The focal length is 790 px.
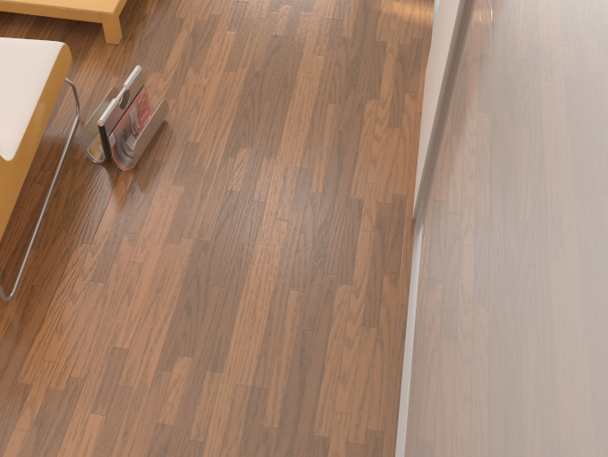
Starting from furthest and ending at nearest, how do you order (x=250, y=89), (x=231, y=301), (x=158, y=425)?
(x=250, y=89)
(x=231, y=301)
(x=158, y=425)

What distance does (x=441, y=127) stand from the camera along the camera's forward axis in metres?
2.10

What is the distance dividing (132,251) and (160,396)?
1.60 ft

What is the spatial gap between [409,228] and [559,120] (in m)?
1.72

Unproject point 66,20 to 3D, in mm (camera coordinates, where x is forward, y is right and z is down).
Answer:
(3038, -937, -817)

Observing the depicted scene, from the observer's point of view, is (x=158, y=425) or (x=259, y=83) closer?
(x=158, y=425)

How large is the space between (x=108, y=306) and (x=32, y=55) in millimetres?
814

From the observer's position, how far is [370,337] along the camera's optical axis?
2222 millimetres

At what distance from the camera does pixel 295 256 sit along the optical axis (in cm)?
238

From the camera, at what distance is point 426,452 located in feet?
4.73

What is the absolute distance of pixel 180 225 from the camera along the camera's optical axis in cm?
244

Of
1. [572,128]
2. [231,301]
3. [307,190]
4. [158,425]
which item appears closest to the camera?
[572,128]

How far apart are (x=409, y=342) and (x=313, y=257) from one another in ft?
1.33

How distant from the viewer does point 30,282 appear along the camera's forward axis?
2.29m

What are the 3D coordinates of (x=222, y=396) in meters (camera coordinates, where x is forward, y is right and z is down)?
(2.10, -0.21, 0.44)

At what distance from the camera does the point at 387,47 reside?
2989mm

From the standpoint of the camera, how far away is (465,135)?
152 centimetres

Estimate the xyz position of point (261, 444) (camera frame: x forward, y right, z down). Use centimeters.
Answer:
(202, -11, 54)

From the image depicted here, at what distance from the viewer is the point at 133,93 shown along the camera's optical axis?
2.55 metres

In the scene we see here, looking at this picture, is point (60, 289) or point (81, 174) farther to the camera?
point (81, 174)

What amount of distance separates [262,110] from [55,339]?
107 cm

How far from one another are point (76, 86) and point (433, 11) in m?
1.43

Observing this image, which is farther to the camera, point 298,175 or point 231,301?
point 298,175
